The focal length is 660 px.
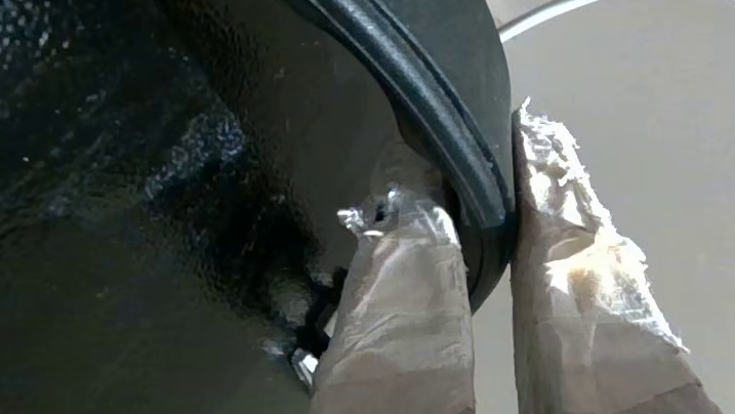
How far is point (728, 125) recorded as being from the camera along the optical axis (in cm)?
41.1

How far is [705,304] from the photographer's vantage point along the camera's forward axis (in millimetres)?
389

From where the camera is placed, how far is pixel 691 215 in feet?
1.334

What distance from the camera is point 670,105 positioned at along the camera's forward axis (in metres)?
0.426

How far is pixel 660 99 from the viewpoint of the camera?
0.429 meters

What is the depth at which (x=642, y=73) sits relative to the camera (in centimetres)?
43.7

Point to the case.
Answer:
[17,107]

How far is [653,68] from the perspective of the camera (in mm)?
436
